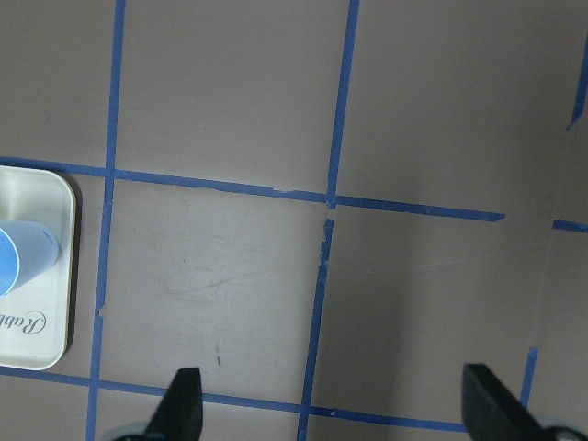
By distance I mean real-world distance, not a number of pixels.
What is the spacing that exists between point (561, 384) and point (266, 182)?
1.304 feet

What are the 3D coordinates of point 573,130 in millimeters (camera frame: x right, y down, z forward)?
(290, -95, 444)

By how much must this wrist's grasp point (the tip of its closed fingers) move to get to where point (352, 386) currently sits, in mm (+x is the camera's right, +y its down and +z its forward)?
(50, 127, 320)

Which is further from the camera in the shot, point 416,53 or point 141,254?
point 141,254

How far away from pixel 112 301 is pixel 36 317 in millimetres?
89

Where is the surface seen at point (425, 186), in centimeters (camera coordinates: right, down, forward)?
(13.8, -3.8, 45.4)

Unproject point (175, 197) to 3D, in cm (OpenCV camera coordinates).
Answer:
(-13.2, -2.7, 46.2)

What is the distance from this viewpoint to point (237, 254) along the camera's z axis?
46.7 cm

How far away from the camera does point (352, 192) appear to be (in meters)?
0.457

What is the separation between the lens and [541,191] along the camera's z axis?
0.452 m

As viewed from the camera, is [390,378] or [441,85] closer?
[441,85]

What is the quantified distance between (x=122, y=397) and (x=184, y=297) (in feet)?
0.460

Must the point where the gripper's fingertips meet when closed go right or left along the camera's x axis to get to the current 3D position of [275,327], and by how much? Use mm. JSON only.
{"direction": "left", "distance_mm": 36}

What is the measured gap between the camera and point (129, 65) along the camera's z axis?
1.473 feet

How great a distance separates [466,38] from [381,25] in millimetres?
88

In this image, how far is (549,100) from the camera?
441 millimetres

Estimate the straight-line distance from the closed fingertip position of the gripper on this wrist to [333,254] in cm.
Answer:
30.6

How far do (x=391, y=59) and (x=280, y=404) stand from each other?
396 millimetres

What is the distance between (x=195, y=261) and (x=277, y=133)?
0.543ft

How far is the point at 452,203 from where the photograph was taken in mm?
455

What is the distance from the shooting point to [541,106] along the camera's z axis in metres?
0.442

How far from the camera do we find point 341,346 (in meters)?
0.475

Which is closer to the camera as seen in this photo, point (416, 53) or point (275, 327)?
point (416, 53)

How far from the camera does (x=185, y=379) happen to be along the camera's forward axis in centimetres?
13.6

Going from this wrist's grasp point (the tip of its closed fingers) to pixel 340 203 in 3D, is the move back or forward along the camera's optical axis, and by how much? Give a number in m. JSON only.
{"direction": "forward", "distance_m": 0.298}
